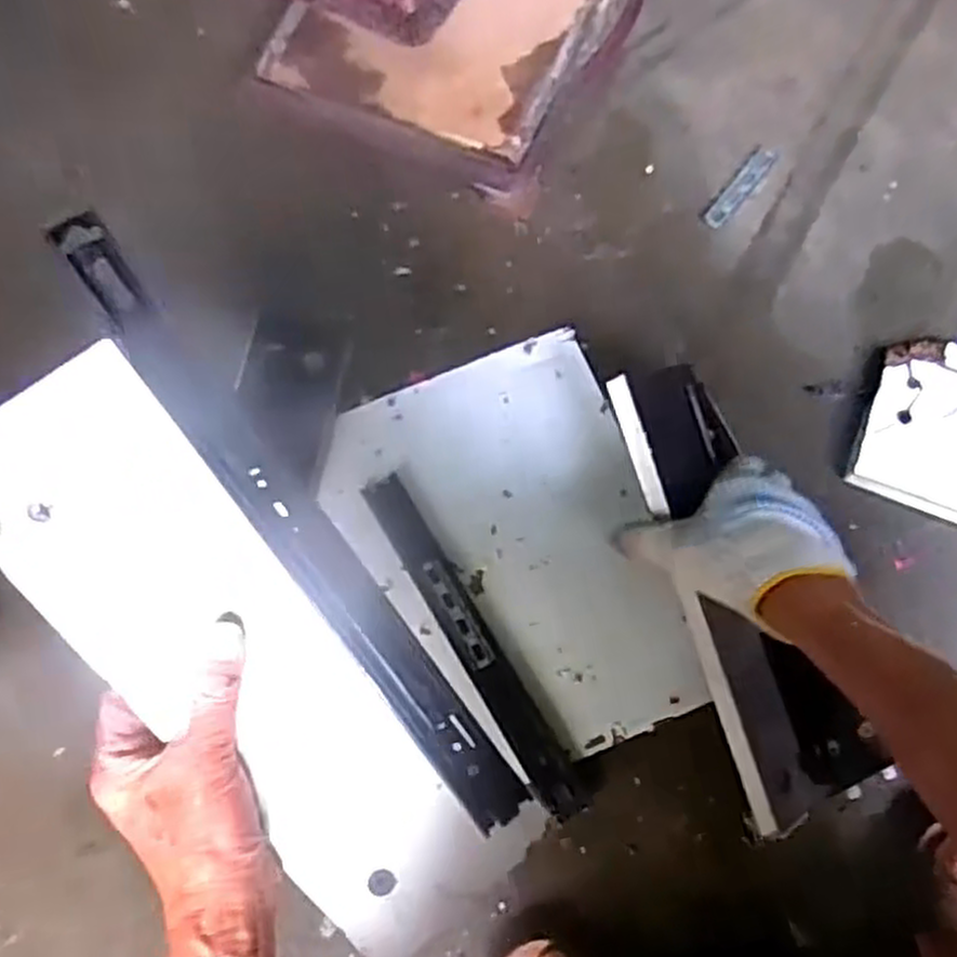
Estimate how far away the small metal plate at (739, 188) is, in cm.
80.1
